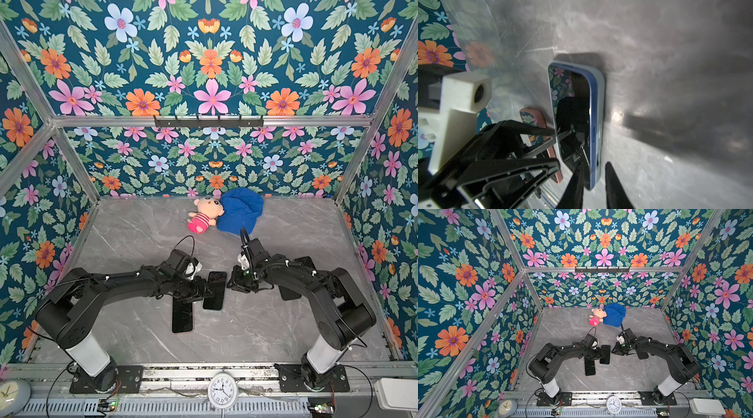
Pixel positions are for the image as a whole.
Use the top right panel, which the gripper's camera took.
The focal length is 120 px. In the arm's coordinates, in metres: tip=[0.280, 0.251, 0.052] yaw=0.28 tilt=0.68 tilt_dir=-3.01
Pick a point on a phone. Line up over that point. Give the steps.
Phone: at (593, 108)
Going straight down, the gripper lands at: (614, 141)
Error right in the image: about -0.011 m
Error up in the image: about 0.040 m
Image right, in the arm's axes = (cos(yaw), sin(yaw)) = (cos(0.28), sin(0.28)) = (0.961, 0.276)
Image up, in the arm's axes = (-sin(yaw), cos(yaw)) = (-0.276, 0.961)
Move = error right * image right + error up * image up = -0.011 * (0.961, 0.276) + 0.040 * (-0.276, 0.961) = (-0.022, 0.035) m
Target = tip + move = (0.280, 0.251) + (-0.022, 0.035) = (0.258, 0.286) m
Length of the move = sqrt((-0.022)^2 + 0.035^2) = 0.041 m
Lined up already (within 0.02 m)? 0.041 >= 0.02, so no
